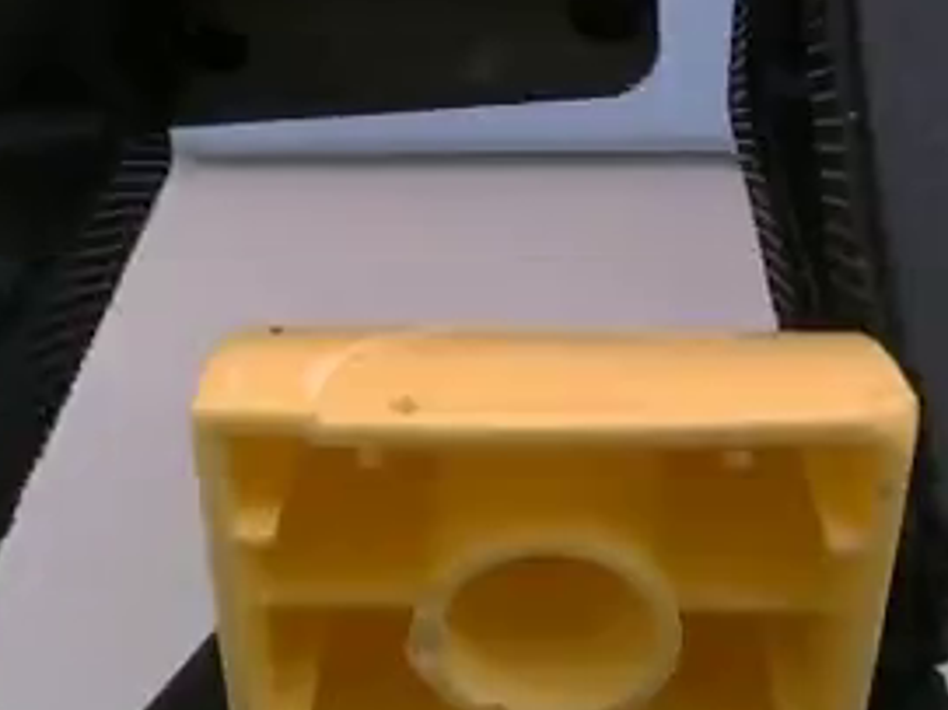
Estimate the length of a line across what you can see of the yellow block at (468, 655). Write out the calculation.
Real size ≈ 3.2 cm
Opposite edges: (225, 655), (876, 655)
Size in pixels = 876 − 225 = 651 px
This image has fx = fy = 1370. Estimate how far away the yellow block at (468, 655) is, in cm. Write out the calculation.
Distance = focal length × real size ÷ size in pixels = 1370 × 3.2 ÷ 651 = 6.7 cm
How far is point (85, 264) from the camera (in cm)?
11.1
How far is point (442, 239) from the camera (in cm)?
51.8
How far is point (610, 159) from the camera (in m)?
0.555
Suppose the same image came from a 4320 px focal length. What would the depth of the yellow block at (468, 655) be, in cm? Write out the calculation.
Distance = focal length × real size ÷ size in pixels = 4320 × 3.2 ÷ 651 = 21.2 cm
